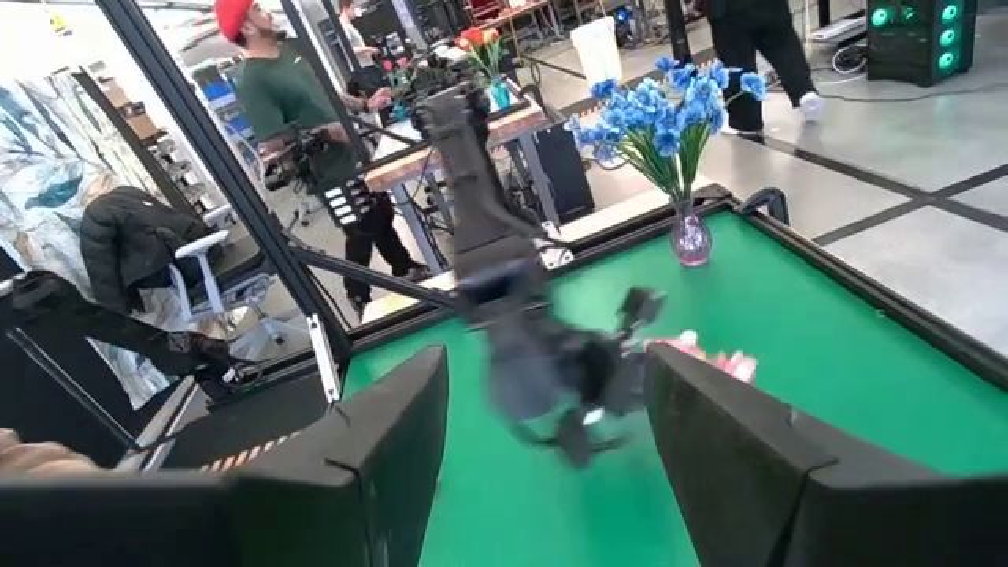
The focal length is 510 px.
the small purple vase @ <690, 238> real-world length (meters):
0.092
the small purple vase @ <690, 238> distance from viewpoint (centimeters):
76.2
